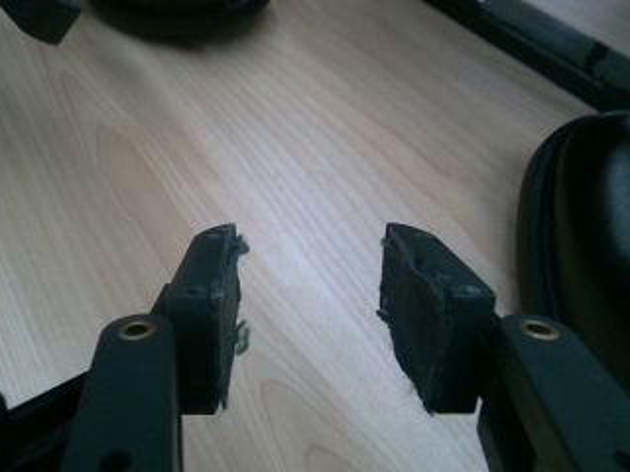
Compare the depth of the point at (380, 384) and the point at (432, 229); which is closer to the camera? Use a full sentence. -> Measured from the camera, the closer of the point at (380, 384) and the point at (432, 229) is the point at (380, 384).
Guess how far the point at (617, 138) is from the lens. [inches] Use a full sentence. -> In camera coordinates, the point at (617, 138) has a depth of 6.8 inches.
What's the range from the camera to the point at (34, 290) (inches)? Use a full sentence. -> Measured from the camera, the point at (34, 290) is 7.5 inches away.
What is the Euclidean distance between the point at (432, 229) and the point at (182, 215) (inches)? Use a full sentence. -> The direct distance between the point at (432, 229) and the point at (182, 215) works out to 4.7 inches.
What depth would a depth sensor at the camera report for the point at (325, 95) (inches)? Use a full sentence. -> The image puts the point at (325, 95) at a depth of 9.7 inches.
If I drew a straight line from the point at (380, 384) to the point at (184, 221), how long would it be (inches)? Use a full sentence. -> The 3D distance between the point at (380, 384) and the point at (184, 221) comes to 4.6 inches.
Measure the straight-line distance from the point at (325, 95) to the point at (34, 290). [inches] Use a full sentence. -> The 3D distance between the point at (325, 95) and the point at (34, 290) comes to 7.2 inches.
